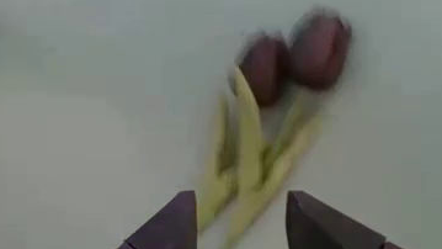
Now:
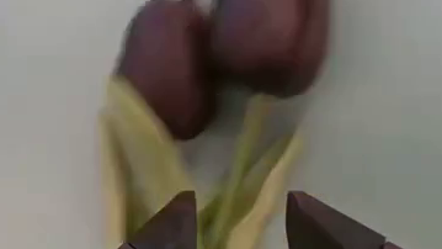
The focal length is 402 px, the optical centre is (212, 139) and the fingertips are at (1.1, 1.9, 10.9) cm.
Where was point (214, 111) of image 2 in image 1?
[280, 93]
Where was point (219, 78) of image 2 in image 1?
[285, 76]
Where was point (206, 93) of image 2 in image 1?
[278, 83]
